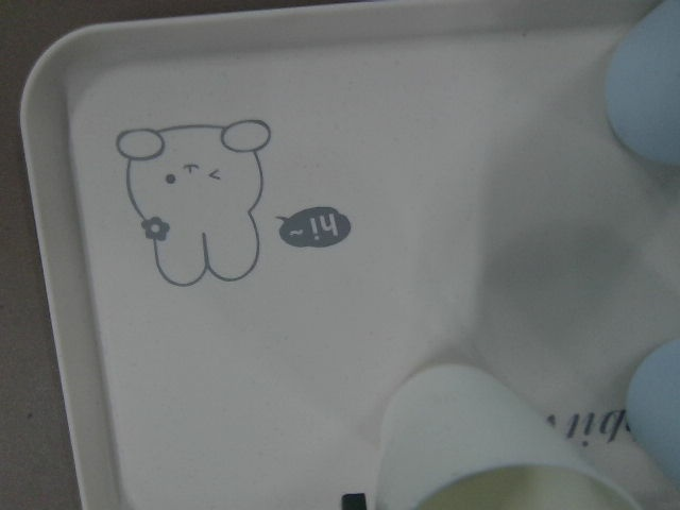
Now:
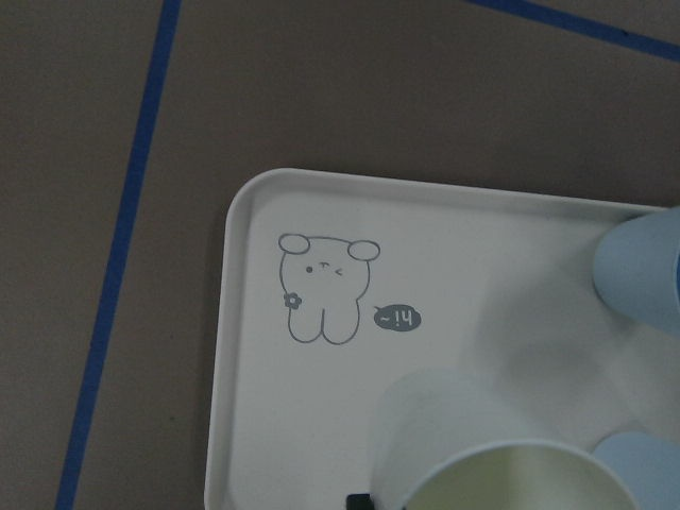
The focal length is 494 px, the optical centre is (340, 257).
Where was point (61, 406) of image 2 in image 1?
out of view
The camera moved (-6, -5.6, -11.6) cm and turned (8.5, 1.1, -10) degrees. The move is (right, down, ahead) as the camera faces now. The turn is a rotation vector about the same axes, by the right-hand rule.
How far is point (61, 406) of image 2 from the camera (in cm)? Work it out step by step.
Match in image 1: out of view, so can't triangulate
Depth by eye ≈ 28.8 cm
